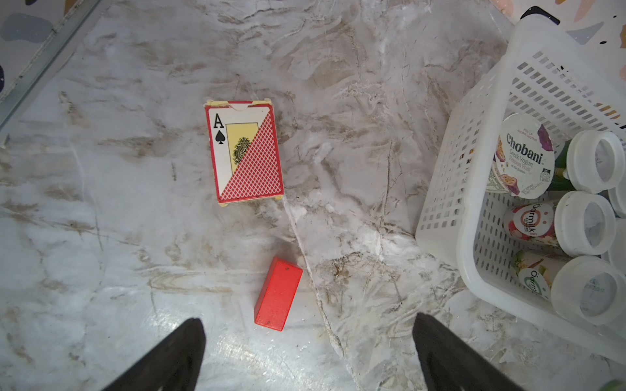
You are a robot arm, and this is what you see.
<question>Could you tell me whether the small red block at pixel 281,282 would fit into a gap 2.5 in wide? Answer yes or no.</question>
<answer>yes</answer>
<question>Planning a pinch grasp on the playing-card box at pixel 242,125: how wide is it (inches)?</question>
<answer>2.5</answer>
<question>Tell me the distance from the viewpoint to the playing-card box at pixel 242,125. Measure in inches.</question>
<answer>8.5</answer>
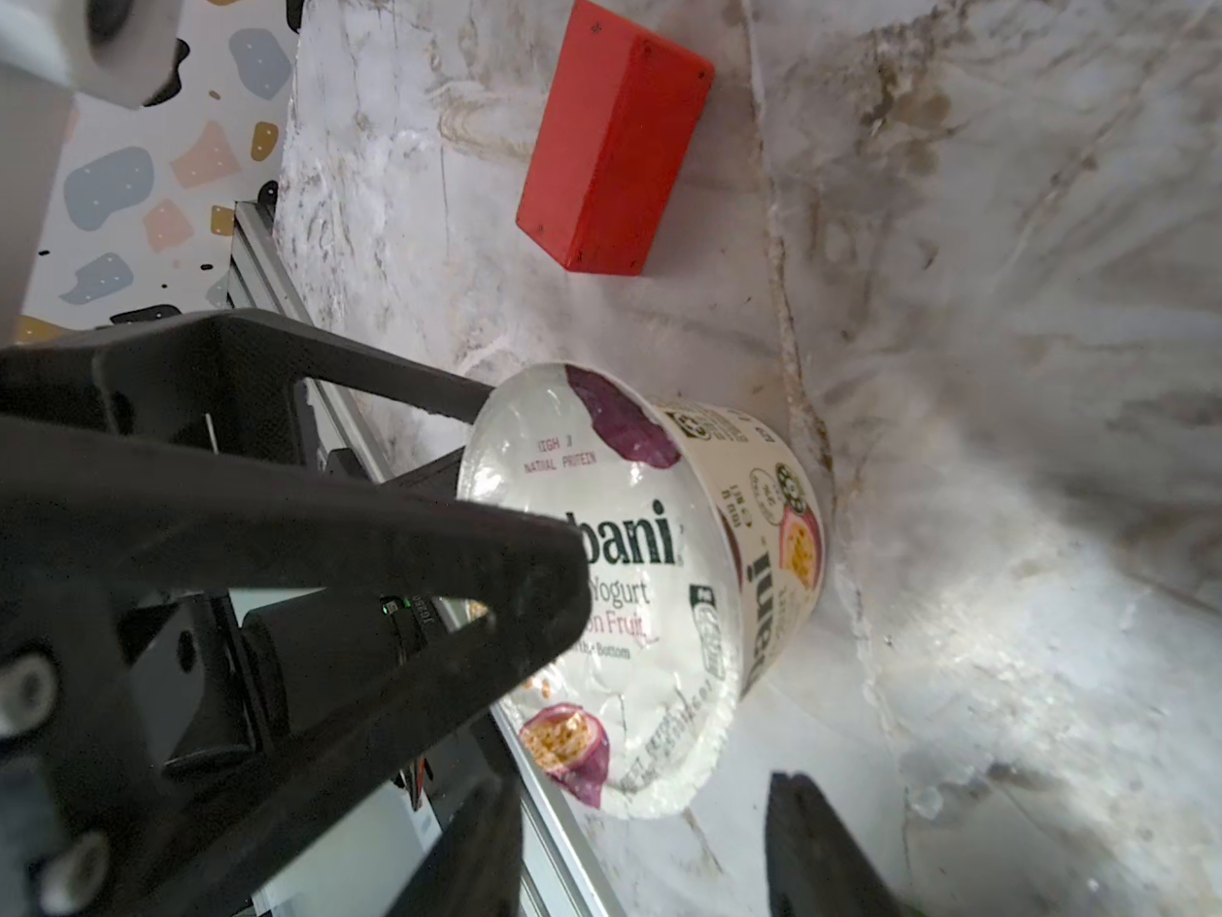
<question>Tell me the distance from the viewpoint to the small red block at pixel 630,89. Measure in inches.</question>
<answer>6.3</answer>
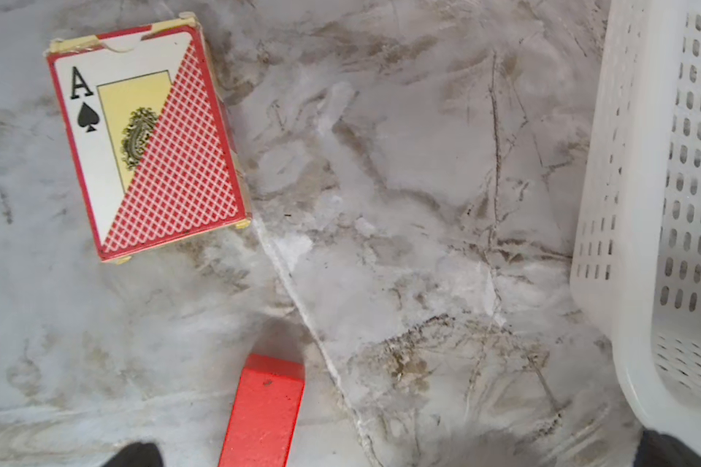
<question>Tell me the distance from the viewpoint to the small red block at pixel 274,379. Measure in inches.</question>
<answer>8.4</answer>
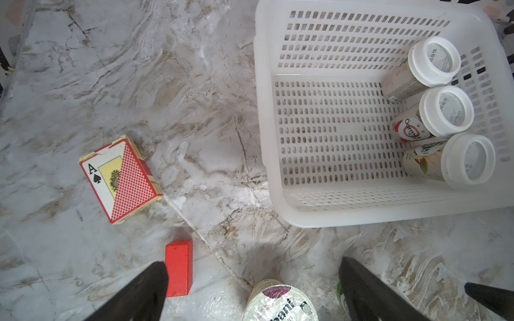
<question>Tell me the distance from the viewpoint to the basket at pixel 329,48. Measure in inches.</question>
<answer>11.0</answer>
